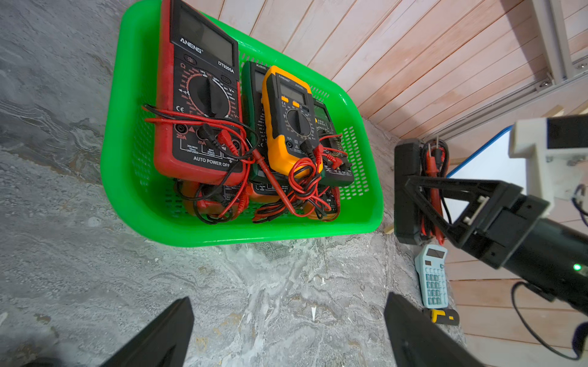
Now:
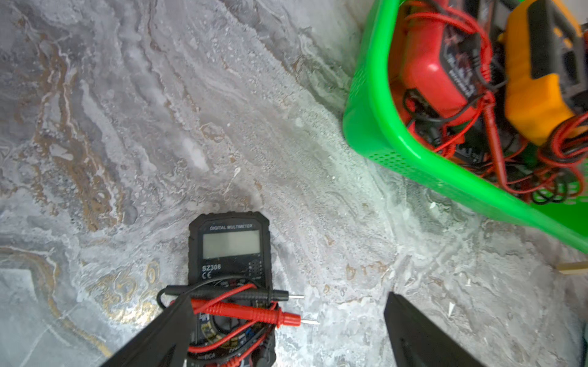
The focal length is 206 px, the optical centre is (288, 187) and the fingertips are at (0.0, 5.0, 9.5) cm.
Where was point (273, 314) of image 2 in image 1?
out of view
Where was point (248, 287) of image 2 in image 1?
out of view
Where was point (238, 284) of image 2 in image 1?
out of view
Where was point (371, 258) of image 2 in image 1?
[222, 315]
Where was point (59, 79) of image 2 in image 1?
out of view
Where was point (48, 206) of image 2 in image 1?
out of view
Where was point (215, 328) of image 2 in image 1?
out of view
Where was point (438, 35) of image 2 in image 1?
[167, 135]
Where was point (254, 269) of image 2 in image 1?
out of view
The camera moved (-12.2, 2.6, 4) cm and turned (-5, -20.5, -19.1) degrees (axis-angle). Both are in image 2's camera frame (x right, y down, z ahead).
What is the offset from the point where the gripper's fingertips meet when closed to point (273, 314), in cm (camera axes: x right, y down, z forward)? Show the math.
Match in image 1: out of view, so can't triangulate
Estimated depth ≈ 14.5 cm
Right of the camera ≈ -1.0 cm
Down from the camera ≈ 8.4 cm
Offset = (right, down, depth) − fingertips = (-1.0, 8.4, 14.5) − (0.0, 5.0, 9.5) = (-1.0, 3.4, 5.0) cm
Between the fingers? no
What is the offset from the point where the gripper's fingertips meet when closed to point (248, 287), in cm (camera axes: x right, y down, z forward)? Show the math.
Match in image 1: out of view, so can't triangulate
Estimated depth ≈ 15.2 cm
Right of the camera ≈ -3.0 cm
Down from the camera ≈ 6.9 cm
Offset = (right, down, depth) − fingertips = (-3.0, 6.9, 15.2) − (0.0, 5.0, 9.5) = (-3.0, 1.9, 5.7) cm
Between the fingers? no
